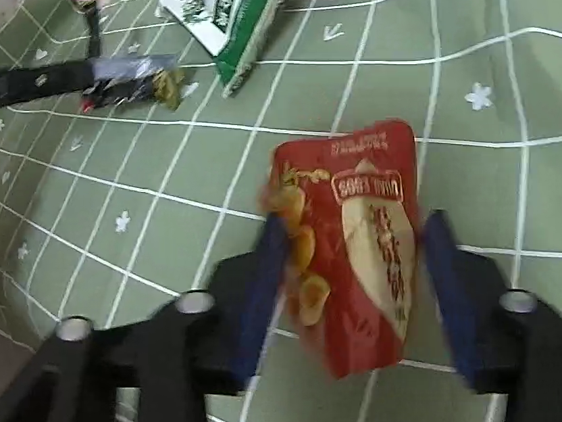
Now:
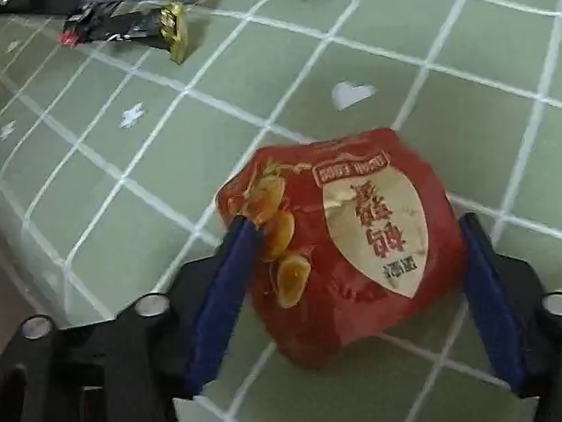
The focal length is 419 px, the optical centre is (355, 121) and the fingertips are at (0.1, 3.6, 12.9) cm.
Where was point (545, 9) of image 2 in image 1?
[424, 59]
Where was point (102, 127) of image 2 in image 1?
[101, 236]
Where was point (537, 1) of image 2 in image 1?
[416, 53]
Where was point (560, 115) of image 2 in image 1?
[448, 149]
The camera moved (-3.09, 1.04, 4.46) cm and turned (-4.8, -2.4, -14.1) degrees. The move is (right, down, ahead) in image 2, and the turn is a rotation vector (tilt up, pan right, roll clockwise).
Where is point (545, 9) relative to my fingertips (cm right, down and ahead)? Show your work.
Match in image 1: (424, 59)
Lens distortion: too large to triangulate
Depth ~ 17.1 cm
Right of the camera ~ 8.6 cm
Down from the camera ~ -5.0 cm
Offset = (right, down, depth) - fingertips = (8.6, -5.0, 17.1) - (0.1, 3.6, 12.9) = (8.5, -8.6, 4.2) cm
Between the fingers? no
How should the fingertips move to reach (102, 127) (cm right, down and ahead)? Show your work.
Match in image 1: (101, 236)
Lens distortion: too large to triangulate
Depth ~ 19.5 cm
Right of the camera ~ -13.6 cm
Down from the camera ~ 0.3 cm
Offset = (right, down, depth) - fingertips = (-13.6, 0.3, 19.5) - (0.1, 3.6, 12.9) = (-13.7, -3.3, 6.6) cm
Between the fingers? no
